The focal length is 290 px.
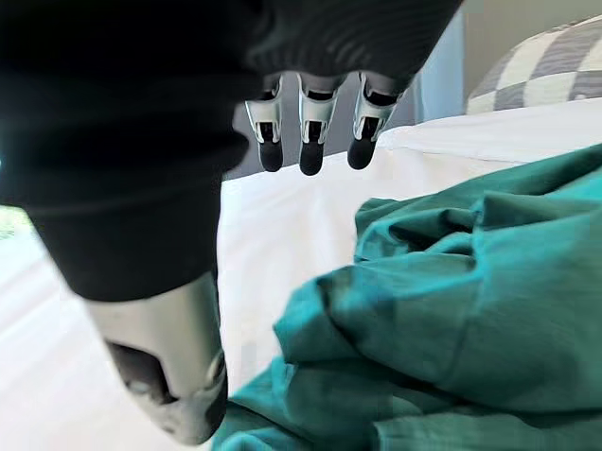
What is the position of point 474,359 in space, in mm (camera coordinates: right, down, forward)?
(56, 43, 92)

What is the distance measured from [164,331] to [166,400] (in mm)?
22

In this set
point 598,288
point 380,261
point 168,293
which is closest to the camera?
point 168,293

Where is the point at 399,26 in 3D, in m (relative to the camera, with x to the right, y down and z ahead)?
(0.022, -0.044, 0.066)

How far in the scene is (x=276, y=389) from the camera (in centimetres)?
11.3

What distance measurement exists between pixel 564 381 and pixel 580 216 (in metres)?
0.063

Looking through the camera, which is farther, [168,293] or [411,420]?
[411,420]

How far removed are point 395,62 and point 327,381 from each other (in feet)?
0.353

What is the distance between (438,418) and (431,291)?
0.134 ft

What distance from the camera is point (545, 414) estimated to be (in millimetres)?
88

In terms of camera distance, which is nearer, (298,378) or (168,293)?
(168,293)

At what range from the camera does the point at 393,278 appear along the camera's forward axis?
4.51 inches

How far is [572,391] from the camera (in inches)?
3.26

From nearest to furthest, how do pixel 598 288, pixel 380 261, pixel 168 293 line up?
pixel 168 293 → pixel 598 288 → pixel 380 261

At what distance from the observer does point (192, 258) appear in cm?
6.2

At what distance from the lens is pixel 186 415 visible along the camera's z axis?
7.5cm

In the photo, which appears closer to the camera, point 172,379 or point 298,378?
point 172,379

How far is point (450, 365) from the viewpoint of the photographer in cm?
9.4

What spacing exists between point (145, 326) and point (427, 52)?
3.84 inches

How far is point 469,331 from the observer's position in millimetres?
94

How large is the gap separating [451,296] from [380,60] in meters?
0.079

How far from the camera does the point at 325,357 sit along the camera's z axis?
0.110m

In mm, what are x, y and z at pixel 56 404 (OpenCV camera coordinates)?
(-155, 113, 171)
